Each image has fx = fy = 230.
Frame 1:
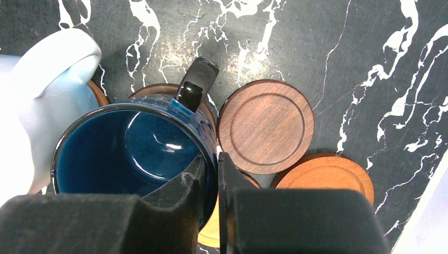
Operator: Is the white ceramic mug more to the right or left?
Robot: left
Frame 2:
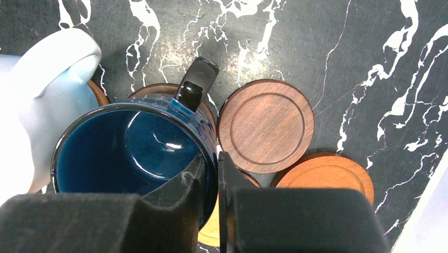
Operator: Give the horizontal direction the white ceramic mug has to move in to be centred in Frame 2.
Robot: right
